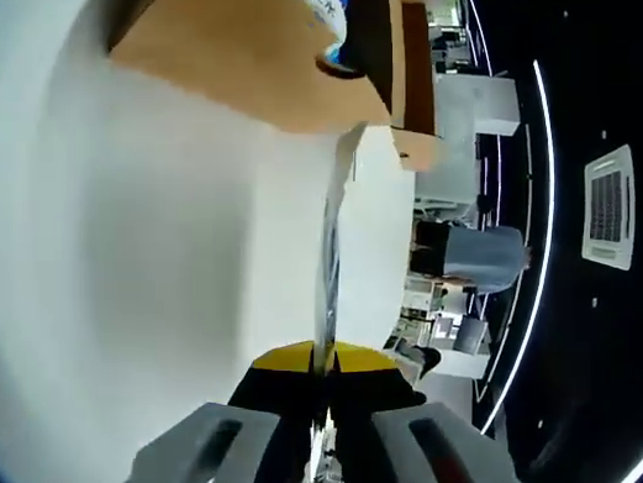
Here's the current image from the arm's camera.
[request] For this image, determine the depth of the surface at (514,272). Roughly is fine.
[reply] 150 centimetres
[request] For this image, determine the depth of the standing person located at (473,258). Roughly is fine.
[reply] 162 centimetres
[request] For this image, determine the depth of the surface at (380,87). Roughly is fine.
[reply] 16 centimetres
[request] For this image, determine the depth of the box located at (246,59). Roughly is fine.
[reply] 9 centimetres
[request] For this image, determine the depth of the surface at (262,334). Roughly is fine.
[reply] 22 centimetres
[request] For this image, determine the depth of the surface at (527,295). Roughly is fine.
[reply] 336 centimetres
